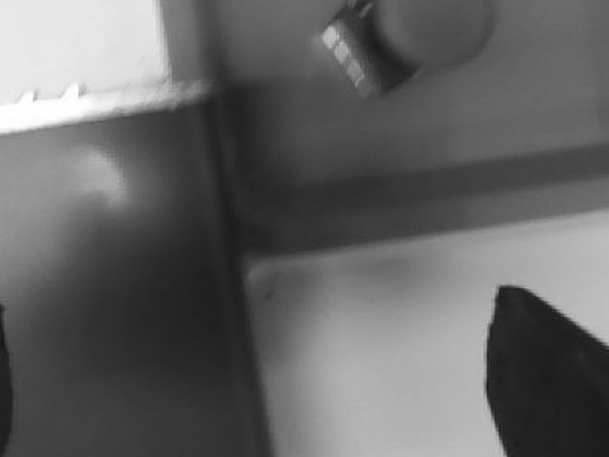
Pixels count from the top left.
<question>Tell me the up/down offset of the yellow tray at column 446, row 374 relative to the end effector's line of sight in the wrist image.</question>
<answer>down 0.130 m</answer>
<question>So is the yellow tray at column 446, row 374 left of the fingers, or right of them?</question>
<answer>right</answer>
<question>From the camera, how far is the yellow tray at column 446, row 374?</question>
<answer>about 0.316 m</answer>
